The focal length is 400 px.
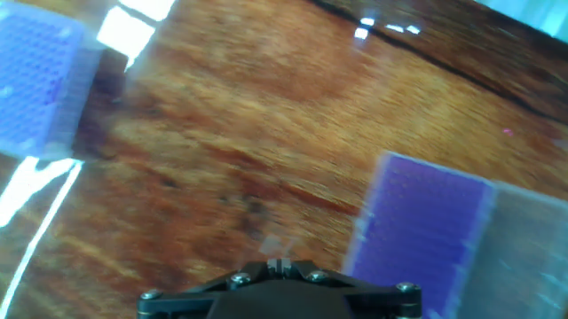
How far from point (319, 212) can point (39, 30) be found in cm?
29.0

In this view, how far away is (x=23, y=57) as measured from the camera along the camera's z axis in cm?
34.8

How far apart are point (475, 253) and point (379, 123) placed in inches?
5.38

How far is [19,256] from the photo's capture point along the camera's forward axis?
0.39 meters

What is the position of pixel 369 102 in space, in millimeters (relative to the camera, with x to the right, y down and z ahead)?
(74, -48, 359)

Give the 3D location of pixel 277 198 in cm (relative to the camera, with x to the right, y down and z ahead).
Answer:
(-0.8, 3.9, 36.4)

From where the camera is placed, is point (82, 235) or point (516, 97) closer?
point (516, 97)

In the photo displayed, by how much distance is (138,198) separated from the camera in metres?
0.38

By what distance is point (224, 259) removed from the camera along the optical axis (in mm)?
366

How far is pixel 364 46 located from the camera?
0.36m

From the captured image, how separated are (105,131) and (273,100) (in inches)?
6.49

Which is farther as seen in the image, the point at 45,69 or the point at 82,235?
the point at 82,235

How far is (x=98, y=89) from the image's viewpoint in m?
0.39

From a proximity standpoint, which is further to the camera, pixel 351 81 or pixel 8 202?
pixel 8 202

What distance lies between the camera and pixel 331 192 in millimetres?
359

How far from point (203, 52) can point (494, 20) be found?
26.1cm

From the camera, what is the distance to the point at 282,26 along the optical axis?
371 millimetres

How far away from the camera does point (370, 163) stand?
35.6 centimetres

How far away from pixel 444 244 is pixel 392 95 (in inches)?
5.28

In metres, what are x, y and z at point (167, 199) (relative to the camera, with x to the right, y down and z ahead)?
(-0.111, 0.041, 0.375)

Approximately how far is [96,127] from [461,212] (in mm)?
332
